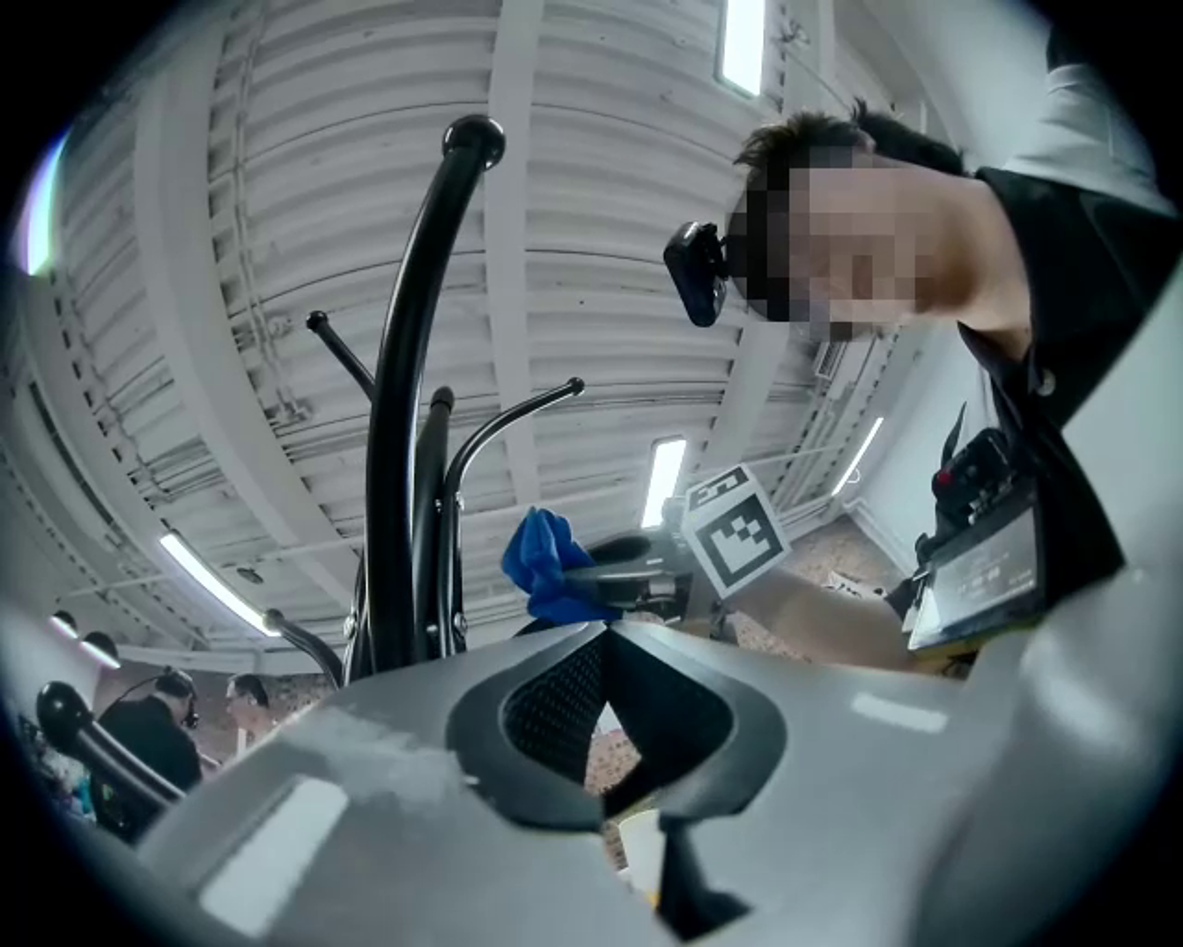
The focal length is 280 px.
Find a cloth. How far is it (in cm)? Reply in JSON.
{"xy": [544, 561], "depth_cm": 21.5}
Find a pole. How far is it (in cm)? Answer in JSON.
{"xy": [398, 498], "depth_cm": 7.2}
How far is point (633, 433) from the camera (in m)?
2.084
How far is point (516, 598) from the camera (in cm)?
227.0
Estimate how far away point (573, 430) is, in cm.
187.9
